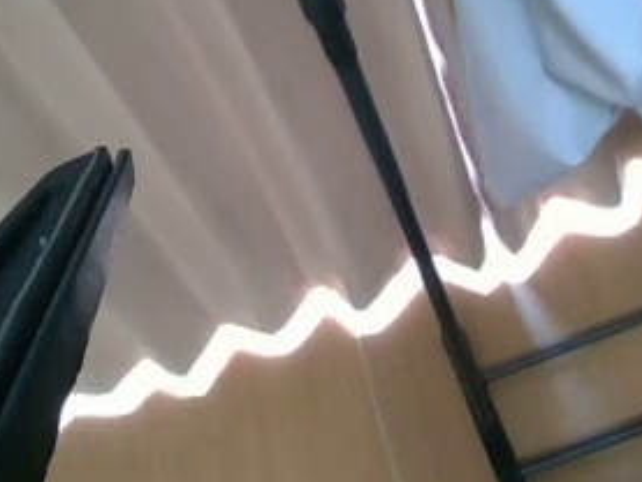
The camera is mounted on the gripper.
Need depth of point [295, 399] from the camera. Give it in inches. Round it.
53 inches
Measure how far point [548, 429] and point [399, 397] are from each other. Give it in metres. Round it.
0.25 metres
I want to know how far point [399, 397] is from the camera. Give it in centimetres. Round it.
128 centimetres
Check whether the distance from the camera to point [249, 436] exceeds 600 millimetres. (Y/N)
Y
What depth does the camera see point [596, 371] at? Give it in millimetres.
1218 millimetres
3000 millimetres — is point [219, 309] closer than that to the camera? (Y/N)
Y
